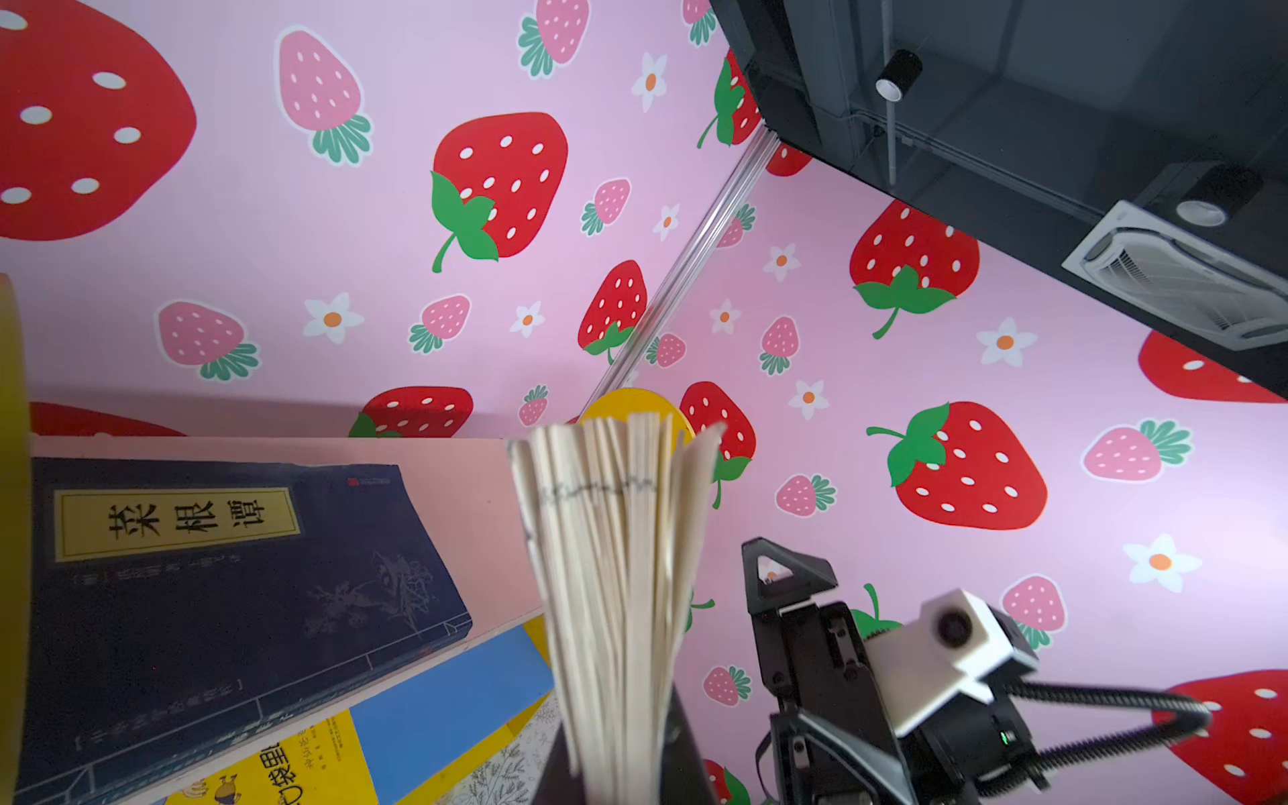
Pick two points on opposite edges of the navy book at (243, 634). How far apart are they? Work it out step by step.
Physical size ≈ 13.2 cm
Edge pixels: (242, 740), (247, 463)
Apparent size = √((247 - 242)² + (740 - 463)²) = 277 px
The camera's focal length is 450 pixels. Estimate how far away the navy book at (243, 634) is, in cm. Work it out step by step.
Depth = focal length × physical size / apparent size = 450 × 13.2 / 277 = 21.4 cm
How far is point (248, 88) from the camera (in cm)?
36.3
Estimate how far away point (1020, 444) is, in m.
0.609
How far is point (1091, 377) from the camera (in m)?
0.573
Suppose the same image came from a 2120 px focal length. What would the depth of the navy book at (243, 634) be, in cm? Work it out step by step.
Depth = focal length × physical size / apparent size = 2120 × 13.2 / 277 = 101.0 cm
